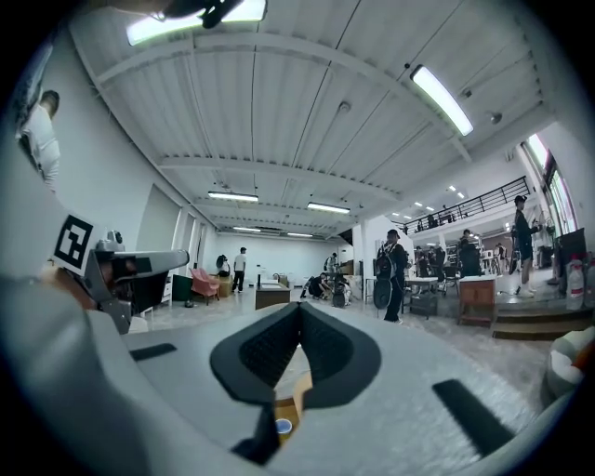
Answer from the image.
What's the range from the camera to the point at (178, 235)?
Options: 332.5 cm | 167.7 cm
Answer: 332.5 cm
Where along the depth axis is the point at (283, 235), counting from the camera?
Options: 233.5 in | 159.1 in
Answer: 233.5 in
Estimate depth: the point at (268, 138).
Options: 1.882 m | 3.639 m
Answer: 1.882 m
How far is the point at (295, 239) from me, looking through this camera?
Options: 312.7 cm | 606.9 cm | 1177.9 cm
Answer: 606.9 cm
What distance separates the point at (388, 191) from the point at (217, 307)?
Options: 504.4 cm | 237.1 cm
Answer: 504.4 cm
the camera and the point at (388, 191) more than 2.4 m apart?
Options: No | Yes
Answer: Yes
